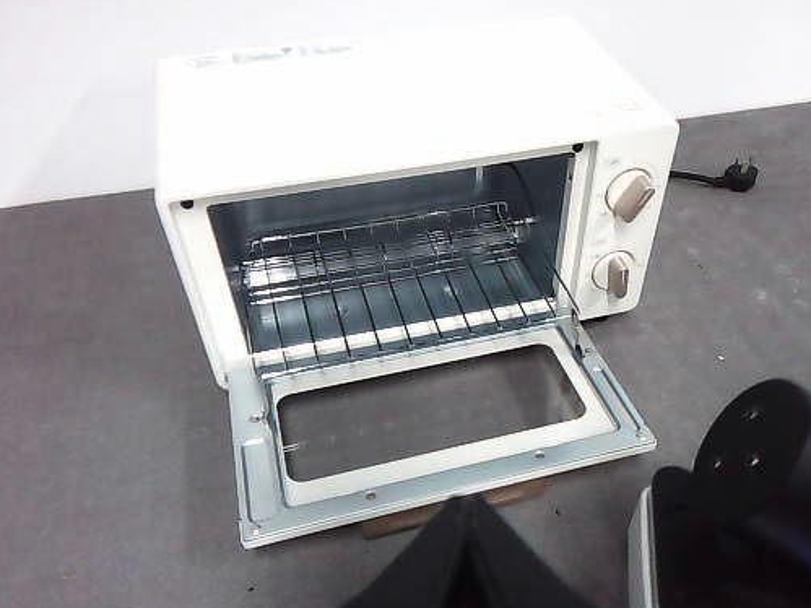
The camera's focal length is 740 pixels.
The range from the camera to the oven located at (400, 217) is 71.0 centimetres.
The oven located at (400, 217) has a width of 35.3 centimetres.
